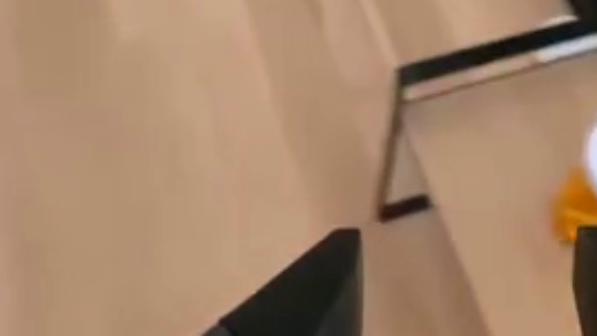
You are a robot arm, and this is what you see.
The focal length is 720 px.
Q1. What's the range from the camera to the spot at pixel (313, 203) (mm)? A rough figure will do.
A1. 480 mm.

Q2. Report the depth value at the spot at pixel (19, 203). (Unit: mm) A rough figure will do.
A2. 495 mm.

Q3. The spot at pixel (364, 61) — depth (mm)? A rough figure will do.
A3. 523 mm.

